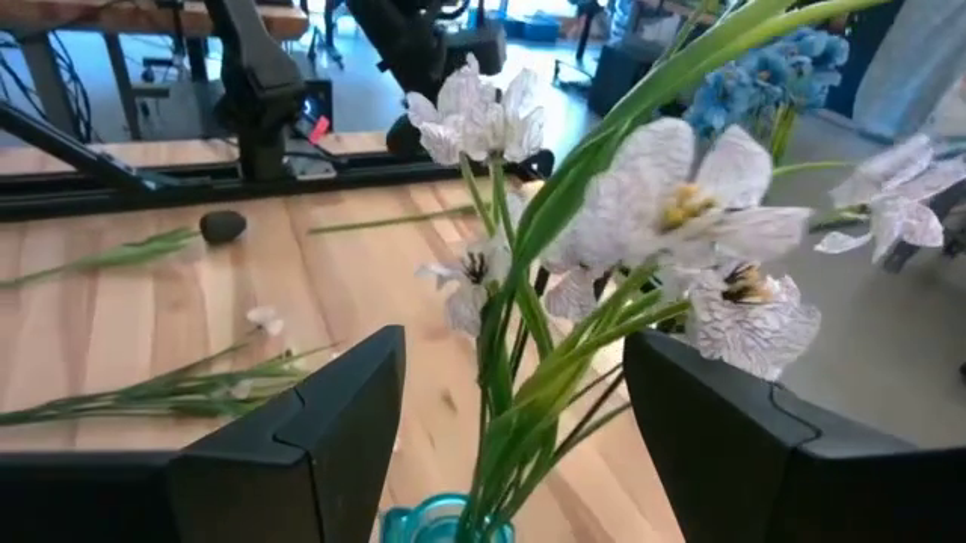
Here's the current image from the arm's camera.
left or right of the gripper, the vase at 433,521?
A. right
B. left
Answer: B
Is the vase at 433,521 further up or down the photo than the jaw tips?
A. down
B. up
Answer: A
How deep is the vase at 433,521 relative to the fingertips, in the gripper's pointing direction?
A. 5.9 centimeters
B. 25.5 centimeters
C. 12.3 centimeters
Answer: A
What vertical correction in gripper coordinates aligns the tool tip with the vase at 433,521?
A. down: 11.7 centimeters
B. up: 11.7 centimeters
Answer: A
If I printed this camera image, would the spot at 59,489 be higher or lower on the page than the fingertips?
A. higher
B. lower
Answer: B
